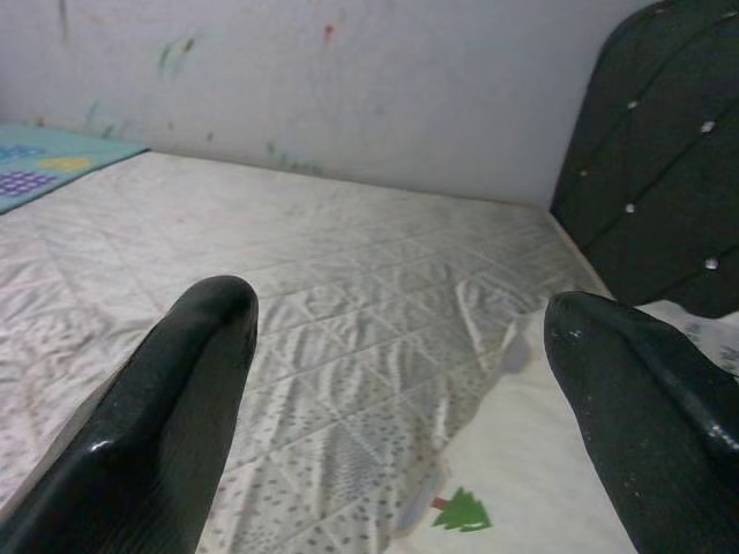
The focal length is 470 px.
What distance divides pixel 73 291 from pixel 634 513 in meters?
0.81

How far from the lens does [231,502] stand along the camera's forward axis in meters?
0.45

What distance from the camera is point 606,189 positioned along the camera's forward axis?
993mm

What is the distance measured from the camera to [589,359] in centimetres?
8.5

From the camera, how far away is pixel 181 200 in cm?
106.4

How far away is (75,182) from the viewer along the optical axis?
1.07 metres

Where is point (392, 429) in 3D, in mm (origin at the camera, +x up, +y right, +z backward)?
(-181, 21, -555)

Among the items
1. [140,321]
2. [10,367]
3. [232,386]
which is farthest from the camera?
[140,321]

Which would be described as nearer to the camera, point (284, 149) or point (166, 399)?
point (166, 399)

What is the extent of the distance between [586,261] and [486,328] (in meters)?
0.40

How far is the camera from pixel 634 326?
0.249ft

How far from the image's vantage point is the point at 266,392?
22.69 inches

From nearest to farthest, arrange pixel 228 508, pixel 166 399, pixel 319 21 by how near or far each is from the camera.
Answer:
1. pixel 166 399
2. pixel 228 508
3. pixel 319 21

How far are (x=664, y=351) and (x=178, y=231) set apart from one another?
961mm

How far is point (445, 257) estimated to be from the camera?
970mm

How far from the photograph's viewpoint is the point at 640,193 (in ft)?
2.84

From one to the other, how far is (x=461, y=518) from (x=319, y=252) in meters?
0.65

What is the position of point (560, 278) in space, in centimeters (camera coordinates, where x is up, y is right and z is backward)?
(-0.4, 37.8, -95.5)

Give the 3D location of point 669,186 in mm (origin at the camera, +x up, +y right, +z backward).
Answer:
(151, 494, -787)

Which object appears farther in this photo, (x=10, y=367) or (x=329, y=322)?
(x=329, y=322)

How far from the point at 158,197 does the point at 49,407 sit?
63.8 cm

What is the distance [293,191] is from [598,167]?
0.72 m

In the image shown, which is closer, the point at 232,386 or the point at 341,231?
the point at 232,386
